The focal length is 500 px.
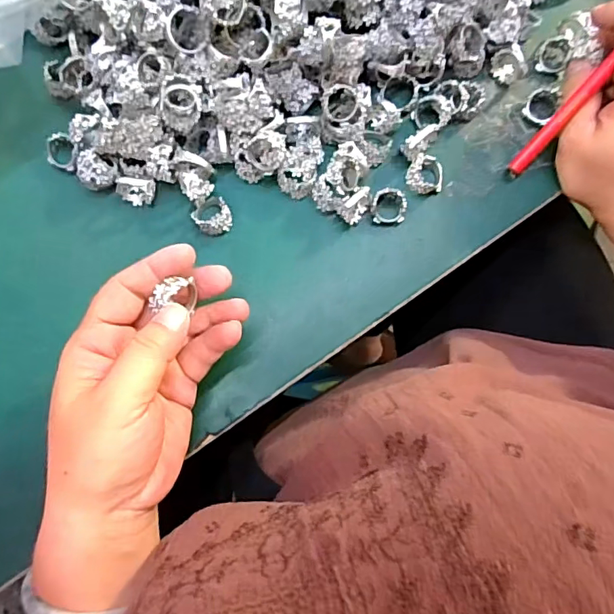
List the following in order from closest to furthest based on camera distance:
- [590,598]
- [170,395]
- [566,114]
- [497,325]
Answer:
[590,598]
[170,395]
[566,114]
[497,325]

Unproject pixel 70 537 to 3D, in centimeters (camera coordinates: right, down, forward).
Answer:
(-10.5, 10.2, 21.9)

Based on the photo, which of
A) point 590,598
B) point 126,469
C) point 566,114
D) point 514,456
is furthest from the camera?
point 566,114

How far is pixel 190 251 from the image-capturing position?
0.825ft

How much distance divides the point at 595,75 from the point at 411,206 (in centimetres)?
12.6

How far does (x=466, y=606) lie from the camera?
0.135 meters

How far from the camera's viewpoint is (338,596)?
0.158 meters

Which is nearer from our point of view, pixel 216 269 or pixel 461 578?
pixel 461 578

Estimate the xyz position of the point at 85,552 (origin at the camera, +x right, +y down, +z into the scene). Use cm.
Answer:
(-10.0, 11.0, 22.2)

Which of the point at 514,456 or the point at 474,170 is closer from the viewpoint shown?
the point at 514,456

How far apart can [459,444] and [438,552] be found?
3.8cm

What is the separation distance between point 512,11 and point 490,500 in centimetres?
30.4

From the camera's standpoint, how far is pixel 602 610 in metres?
0.121

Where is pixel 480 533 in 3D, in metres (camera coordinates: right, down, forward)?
(0.050, 0.065, 0.144)

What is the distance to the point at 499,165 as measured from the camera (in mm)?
331

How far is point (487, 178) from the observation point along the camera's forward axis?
1.082 ft

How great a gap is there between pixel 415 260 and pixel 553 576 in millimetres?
211

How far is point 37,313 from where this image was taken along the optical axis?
306 mm

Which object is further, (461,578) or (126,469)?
(126,469)

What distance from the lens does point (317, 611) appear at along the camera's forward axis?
0.158m

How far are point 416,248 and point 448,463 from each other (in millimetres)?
176

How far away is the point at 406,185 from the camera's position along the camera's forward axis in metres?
0.325

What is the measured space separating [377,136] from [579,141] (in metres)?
0.121
